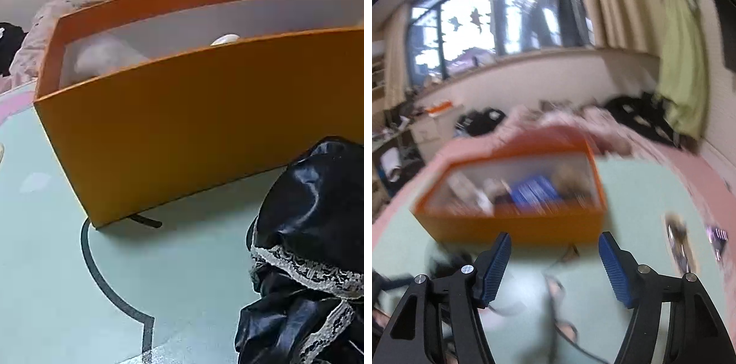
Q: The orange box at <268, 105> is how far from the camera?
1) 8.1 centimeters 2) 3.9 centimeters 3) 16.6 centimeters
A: 3
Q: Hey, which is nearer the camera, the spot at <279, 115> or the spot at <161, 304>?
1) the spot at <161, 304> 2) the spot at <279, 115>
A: 1
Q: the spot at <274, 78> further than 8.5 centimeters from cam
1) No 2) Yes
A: 2
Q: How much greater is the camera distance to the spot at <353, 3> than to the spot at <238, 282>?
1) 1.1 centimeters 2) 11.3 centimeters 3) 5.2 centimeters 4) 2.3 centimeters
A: 2
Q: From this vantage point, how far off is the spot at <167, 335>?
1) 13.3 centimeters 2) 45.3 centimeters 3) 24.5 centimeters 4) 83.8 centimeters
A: 1
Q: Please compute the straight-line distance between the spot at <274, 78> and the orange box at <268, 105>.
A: 1.4 centimeters
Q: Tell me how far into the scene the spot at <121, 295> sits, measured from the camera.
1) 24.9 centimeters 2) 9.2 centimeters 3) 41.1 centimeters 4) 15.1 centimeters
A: 4
